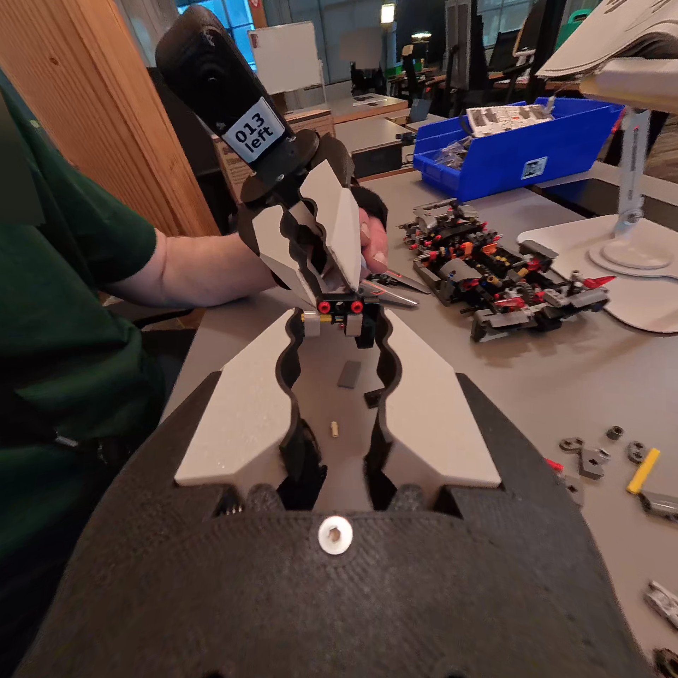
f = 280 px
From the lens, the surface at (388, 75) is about 489.2 cm away.
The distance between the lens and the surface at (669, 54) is 23.9 cm.
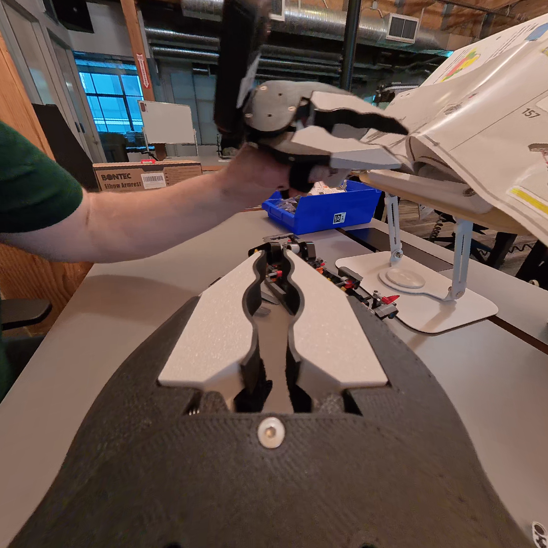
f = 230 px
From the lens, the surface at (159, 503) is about 4.0 cm away.
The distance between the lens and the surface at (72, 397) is 22.7 cm.
